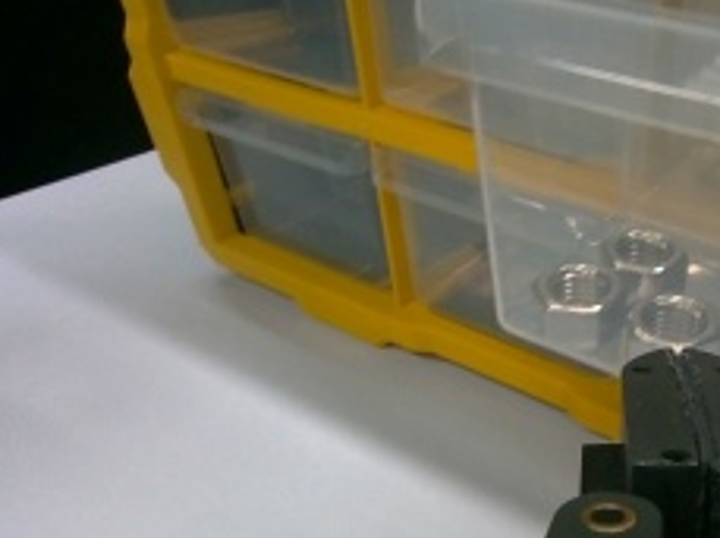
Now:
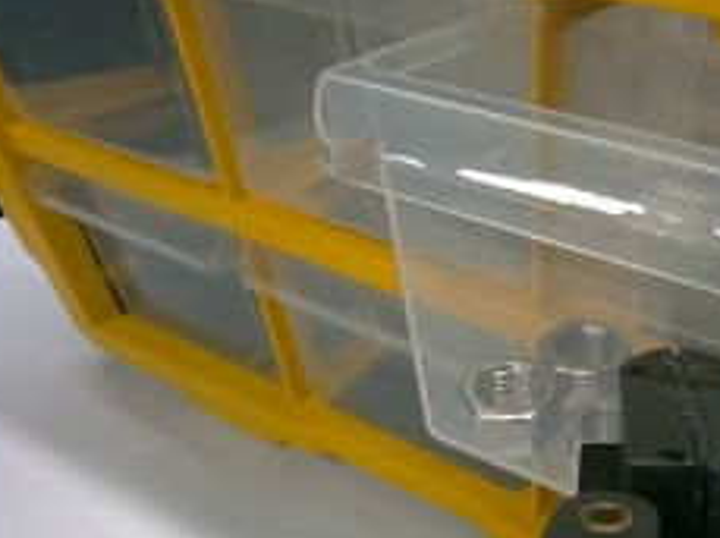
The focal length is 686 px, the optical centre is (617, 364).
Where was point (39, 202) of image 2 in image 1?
[187, 124]
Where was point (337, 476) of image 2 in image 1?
[435, 373]
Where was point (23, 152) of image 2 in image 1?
[177, 79]
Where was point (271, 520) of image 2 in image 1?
[381, 404]
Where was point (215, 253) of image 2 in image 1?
[348, 159]
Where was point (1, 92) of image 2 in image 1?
[165, 24]
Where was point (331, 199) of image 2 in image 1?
[459, 104]
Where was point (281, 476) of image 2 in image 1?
[386, 371]
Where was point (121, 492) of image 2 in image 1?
[249, 379]
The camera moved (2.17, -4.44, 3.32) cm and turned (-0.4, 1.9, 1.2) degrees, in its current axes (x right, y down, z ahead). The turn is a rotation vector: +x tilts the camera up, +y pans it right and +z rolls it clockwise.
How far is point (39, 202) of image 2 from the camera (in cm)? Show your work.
Match in image 1: (187, 124)
Lens distortion: too large to triangulate
Depth by eye ≈ 27.8 cm
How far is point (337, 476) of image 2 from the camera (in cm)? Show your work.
Match in image 1: (435, 373)
Lens distortion: small
Corrected for the turn = (435, 373) rotated by (0.4, -1.9, -1.2) degrees = (411, 372)
Shift in y = 372 - 476 = -104 px
Pixels from centre = 372 - 364 = 8 px
Depth = (focal length * move down - pixels from centre * move ahead) / shift = (686 * (-4.44) - 8 * 3.32) / (-104) = (-3045.84 - 26.56) / (-104) = -3072.4 / (-104) = 29.5 cm
